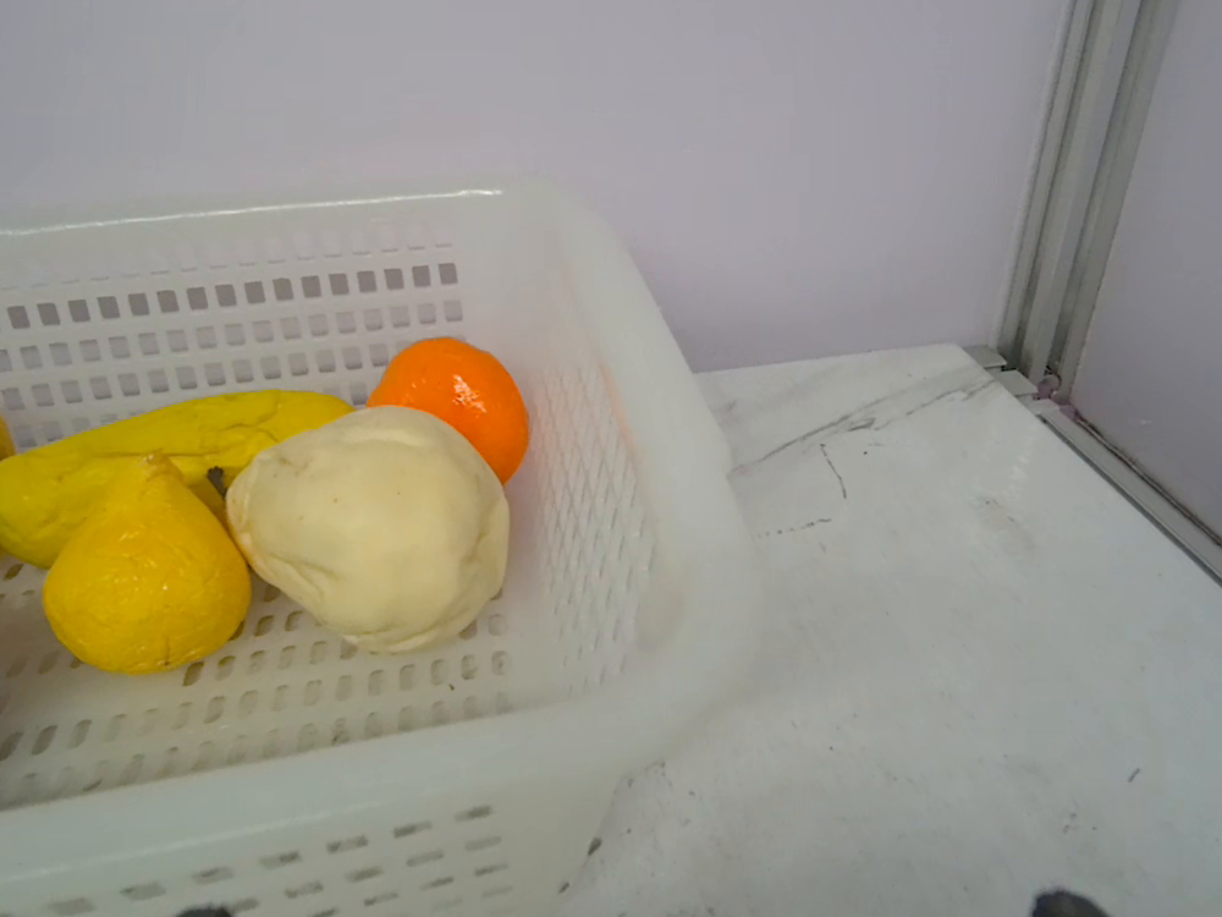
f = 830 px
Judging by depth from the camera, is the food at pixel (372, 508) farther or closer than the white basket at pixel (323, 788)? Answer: Farther.
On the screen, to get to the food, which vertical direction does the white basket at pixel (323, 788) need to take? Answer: Up.
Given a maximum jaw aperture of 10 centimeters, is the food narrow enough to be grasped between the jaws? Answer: Yep.
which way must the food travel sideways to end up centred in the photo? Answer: Right.
